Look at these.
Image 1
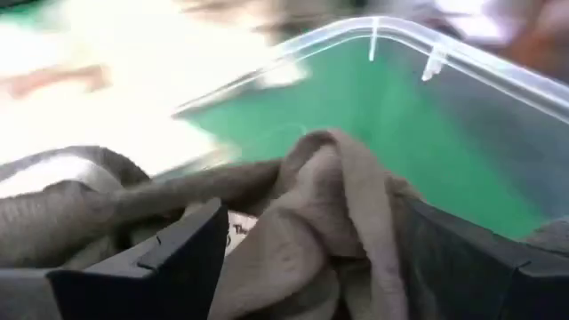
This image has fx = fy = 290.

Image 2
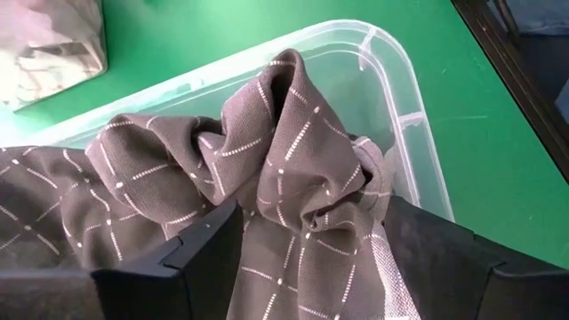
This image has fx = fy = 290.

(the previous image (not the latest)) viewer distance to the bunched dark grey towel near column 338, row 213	11.6 centimeters.
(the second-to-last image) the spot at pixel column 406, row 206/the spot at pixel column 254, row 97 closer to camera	The spot at pixel column 406, row 206.
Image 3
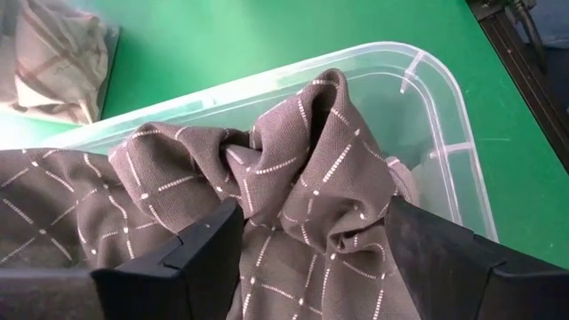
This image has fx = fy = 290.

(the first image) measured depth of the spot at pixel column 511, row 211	26.4 centimeters.
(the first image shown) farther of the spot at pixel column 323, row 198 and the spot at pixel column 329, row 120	The spot at pixel column 329, row 120.
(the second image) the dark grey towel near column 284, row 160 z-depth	12.9 centimeters.
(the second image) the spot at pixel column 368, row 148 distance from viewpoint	16.4 centimeters.
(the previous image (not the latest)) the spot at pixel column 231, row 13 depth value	31.7 centimeters.
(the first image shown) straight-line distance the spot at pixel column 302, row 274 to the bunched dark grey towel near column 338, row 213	2.7 centimeters.
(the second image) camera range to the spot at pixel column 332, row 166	12.9 centimeters.
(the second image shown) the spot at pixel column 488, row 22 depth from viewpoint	23.7 centimeters.
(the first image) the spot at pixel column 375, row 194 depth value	10.5 centimeters.
